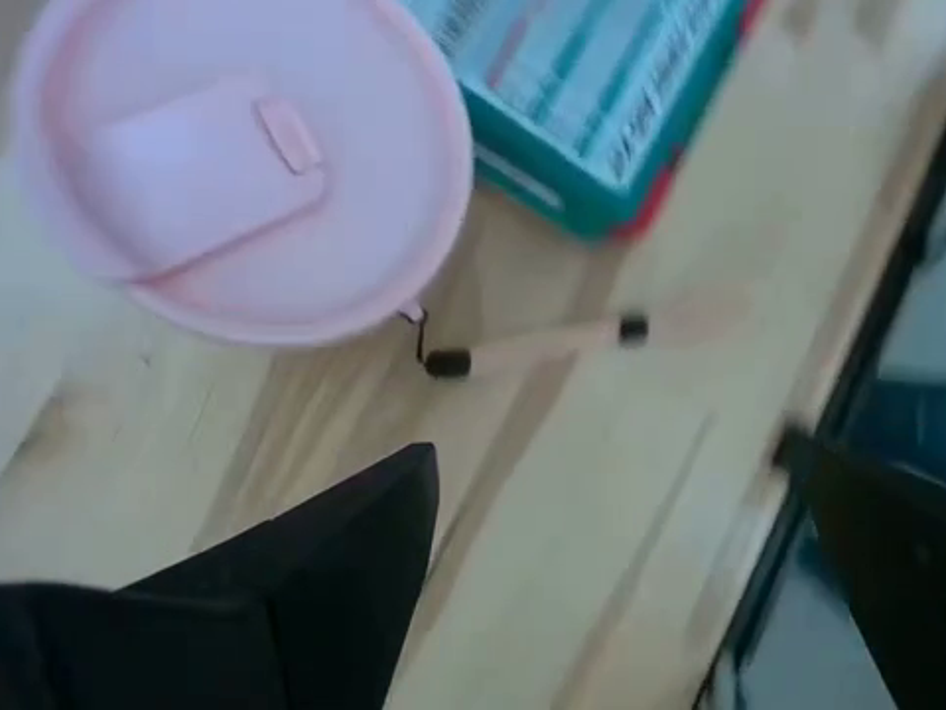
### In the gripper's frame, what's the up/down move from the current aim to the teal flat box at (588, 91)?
6.7 cm up

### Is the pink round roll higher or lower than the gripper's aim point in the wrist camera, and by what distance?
4.8 cm up

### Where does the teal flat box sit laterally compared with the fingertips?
0.5 cm left

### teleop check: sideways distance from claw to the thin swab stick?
2.7 cm left

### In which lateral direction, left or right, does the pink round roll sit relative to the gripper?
Left

